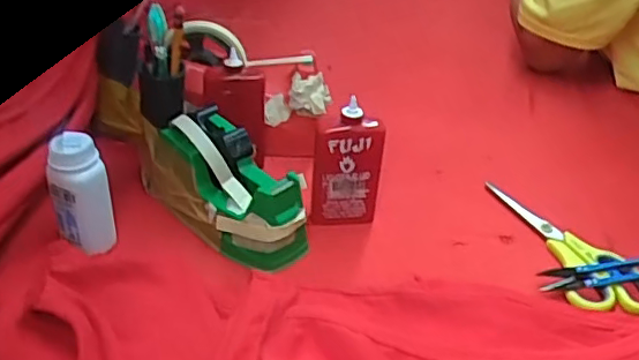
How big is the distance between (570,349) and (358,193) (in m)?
0.211

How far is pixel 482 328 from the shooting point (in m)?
0.455

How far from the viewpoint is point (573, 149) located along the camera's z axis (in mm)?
720

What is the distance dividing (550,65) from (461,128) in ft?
0.580

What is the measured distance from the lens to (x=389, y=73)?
3.332 feet

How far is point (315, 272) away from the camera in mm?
514

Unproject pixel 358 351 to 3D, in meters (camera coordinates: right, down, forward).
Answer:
(0.024, 0.108, 0.420)

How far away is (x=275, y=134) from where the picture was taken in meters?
0.651

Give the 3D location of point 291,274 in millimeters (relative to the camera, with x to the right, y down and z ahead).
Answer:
(-22, 72, 511)

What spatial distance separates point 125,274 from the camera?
0.456m

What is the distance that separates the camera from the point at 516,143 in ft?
2.377

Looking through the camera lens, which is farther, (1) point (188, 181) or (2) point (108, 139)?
(2) point (108, 139)

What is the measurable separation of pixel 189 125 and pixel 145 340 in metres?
0.183

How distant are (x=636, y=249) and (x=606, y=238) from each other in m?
0.027

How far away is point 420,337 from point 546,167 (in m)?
0.322

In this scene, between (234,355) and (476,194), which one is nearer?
(234,355)

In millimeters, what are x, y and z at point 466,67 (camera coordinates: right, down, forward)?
(224, -171, 1010)

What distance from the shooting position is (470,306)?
1.542 feet

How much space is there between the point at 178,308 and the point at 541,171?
1.351ft

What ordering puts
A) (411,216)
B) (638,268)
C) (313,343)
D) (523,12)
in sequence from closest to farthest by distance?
1. (313,343)
2. (638,268)
3. (411,216)
4. (523,12)

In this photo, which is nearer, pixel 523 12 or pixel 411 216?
pixel 411 216

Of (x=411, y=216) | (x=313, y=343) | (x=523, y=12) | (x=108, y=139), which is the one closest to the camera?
(x=313, y=343)

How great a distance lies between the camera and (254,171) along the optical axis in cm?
57.6
